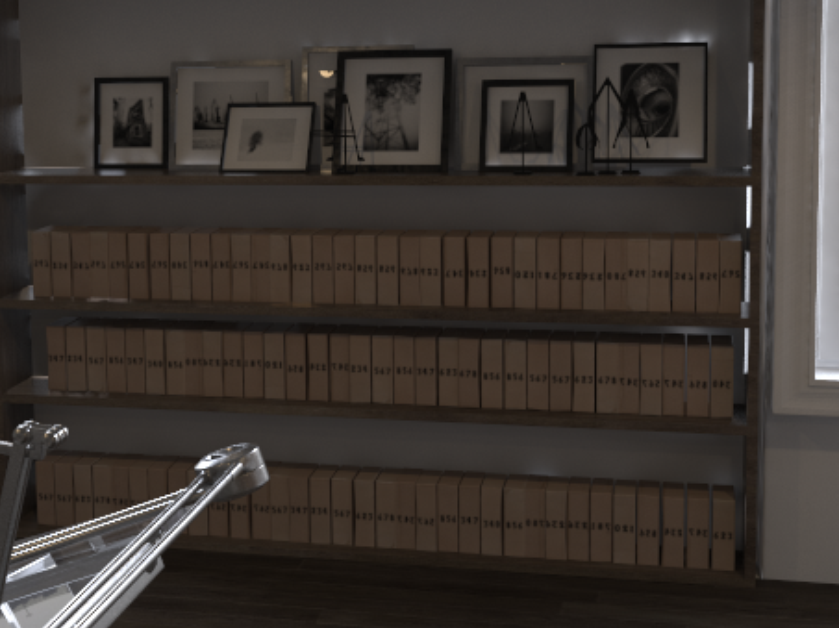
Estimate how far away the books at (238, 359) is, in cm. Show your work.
Opposite edges: (235, 328), (237, 398)
Actual size ≈ 23.5 cm
Size in the image = sqrt((237 - 235)^2 + (398 - 328)^2) = 70 px
Focal length ≈ 1640 px
Depth = focal length * actual size / size in the image = 1640 * 23.5 / 70 = 550.6 cm
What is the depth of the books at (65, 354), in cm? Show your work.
Opposite edges: (65, 326), (68, 391)
Actual size ≈ 22.6 cm
Size in the image = sqrt((68 - 65)^2 + (391 - 326)^2) = 65 px
Depth = focal length * actual size / size in the image = 1640 * 22.6 / 65 = 570.2 cm
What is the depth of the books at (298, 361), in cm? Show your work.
Opposite edges: (296, 329), (296, 401)
Actual size ≈ 24.1 cm
Size in the image = 401 - 329 = 72 px
Depth = focal length * actual size / size in the image = 1640 * 24.1 / 72 = 548.9 cm
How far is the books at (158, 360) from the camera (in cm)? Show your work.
Opposite edges: (163, 328), (165, 394)
Actual size ≈ 22.5 cm
Size in the image = sqrt((165 - 163)^2 + (394 - 328)^2) = 66 px
Depth = focal length * actual size / size in the image = 1640 * 22.5 / 66 = 559.1 cm
